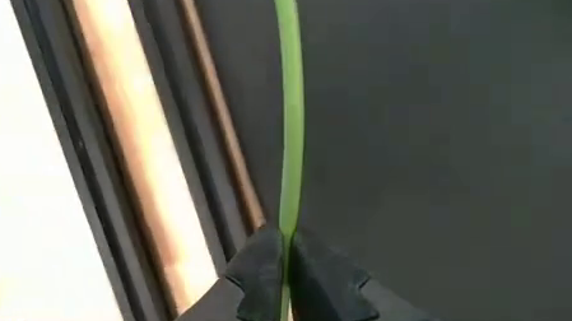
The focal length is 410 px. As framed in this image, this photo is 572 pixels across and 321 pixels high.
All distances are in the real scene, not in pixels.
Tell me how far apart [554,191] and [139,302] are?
0.205m

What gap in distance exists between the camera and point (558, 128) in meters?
0.189

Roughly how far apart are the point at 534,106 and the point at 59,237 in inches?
9.69

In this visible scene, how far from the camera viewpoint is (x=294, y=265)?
0.282ft

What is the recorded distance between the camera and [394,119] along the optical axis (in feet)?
0.642

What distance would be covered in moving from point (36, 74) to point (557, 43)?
0.241 meters

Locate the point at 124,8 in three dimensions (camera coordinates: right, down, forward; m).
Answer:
(-0.080, -0.075, 0.200)

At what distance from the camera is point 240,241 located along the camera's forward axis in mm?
203

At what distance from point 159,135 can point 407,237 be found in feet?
0.430

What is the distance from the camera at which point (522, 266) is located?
0.647ft

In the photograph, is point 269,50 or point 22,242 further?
point 22,242

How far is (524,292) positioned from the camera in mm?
198

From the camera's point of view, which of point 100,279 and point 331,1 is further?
point 100,279

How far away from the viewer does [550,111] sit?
189 mm

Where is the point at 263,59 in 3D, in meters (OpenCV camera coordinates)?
(-0.011, -0.048, 0.198)

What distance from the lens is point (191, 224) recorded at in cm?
20.9

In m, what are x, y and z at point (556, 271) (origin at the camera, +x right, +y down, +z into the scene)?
(0.122, 0.051, 0.196)

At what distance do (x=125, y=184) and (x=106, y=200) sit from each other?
0.52 inches

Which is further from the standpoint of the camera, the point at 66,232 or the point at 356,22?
the point at 66,232

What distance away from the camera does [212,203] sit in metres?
0.203
